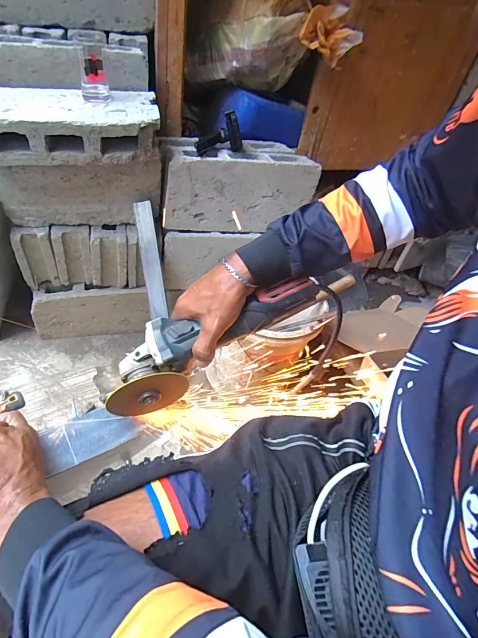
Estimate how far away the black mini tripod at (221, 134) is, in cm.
84.9
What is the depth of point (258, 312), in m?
0.395
